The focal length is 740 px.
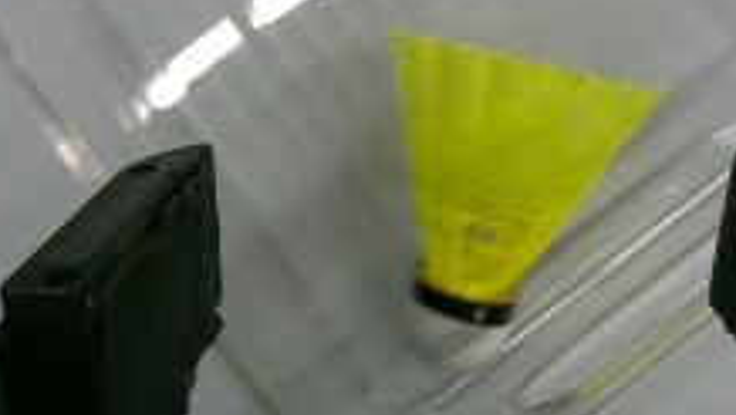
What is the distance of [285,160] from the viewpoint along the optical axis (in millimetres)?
210

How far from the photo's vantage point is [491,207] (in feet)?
0.557

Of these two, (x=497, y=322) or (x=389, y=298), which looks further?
(x=389, y=298)

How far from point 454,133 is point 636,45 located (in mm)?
70

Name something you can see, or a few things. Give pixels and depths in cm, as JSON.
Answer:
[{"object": "shuttlecock", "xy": [508, 173], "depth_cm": 17.0}]

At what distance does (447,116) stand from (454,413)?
8.5 centimetres

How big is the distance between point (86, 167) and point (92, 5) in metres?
0.047

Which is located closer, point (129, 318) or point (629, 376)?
point (129, 318)

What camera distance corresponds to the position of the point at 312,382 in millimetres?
208

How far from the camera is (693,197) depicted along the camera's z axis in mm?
201

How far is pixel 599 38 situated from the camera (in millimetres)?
204

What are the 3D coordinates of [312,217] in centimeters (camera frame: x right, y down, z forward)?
(-1.5, 0.3, 20.9)

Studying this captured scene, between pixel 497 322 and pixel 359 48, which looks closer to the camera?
pixel 497 322

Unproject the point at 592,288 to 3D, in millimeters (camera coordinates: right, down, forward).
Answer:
(63, 23, 203)

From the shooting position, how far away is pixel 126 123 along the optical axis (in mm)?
214

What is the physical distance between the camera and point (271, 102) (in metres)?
0.211

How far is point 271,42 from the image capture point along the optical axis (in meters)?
0.211

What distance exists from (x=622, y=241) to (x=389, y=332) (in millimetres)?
70
